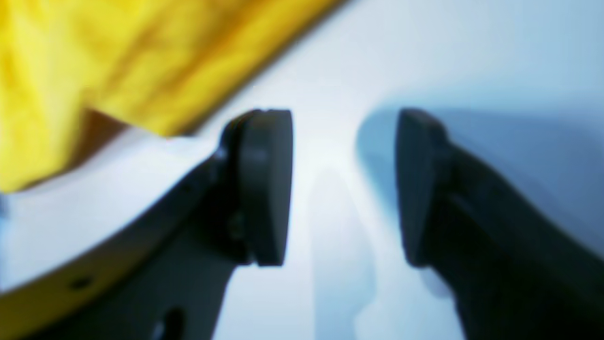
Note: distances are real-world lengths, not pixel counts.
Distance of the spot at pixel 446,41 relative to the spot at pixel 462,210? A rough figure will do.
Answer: Approximately 3 in.
